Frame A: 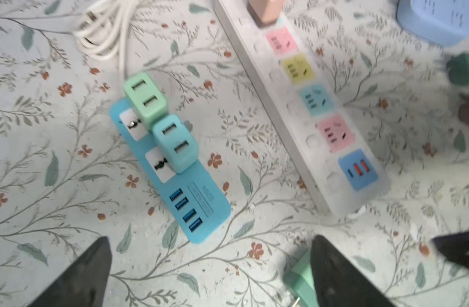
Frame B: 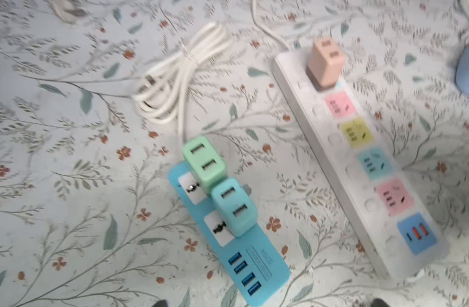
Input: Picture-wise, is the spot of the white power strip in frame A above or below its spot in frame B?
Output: above
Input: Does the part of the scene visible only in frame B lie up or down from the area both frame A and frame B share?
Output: up
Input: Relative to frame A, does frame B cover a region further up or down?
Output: up
